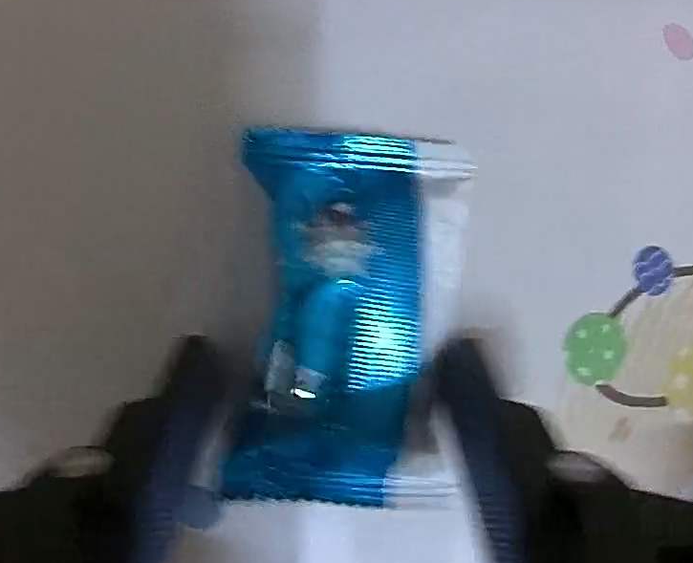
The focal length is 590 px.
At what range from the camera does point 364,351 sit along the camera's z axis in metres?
0.116

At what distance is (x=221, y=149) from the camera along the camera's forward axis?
5.23 inches

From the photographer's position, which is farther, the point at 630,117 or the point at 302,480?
the point at 630,117

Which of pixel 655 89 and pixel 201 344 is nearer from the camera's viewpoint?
pixel 201 344

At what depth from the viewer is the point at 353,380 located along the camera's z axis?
11.5cm

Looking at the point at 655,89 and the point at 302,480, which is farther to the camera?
the point at 655,89

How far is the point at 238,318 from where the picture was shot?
12.9 centimetres

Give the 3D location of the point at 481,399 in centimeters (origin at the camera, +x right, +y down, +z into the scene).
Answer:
(2.4, 2.1, 10.2)

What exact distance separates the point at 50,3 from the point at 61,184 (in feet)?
0.182

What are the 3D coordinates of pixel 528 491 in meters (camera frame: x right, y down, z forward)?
(0.027, 0.031, 0.080)

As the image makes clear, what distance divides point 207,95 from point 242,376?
0.220 feet

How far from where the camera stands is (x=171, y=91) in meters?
0.134

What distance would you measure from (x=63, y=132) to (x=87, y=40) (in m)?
0.026

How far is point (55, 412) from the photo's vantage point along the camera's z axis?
124 mm

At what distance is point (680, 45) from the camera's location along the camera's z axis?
0.469 ft

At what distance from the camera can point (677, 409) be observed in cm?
13.0

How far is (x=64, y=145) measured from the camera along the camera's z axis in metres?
0.131

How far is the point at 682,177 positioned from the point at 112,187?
0.146m

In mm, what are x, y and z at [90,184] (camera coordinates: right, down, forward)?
(-61, -22, 130)

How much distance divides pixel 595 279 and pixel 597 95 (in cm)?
4.9

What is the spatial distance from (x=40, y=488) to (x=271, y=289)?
6.8 centimetres
